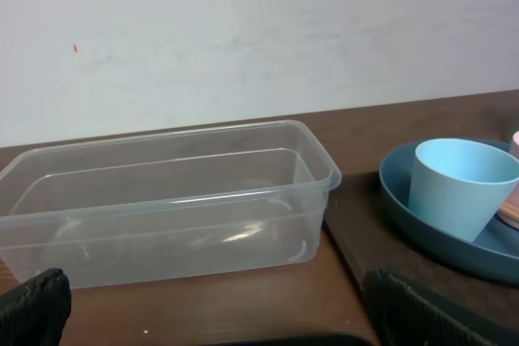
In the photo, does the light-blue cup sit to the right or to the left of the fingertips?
right
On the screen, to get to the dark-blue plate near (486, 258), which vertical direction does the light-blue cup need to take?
down
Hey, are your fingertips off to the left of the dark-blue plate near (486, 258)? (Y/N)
Y
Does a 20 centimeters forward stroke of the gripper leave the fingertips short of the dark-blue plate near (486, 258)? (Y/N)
N
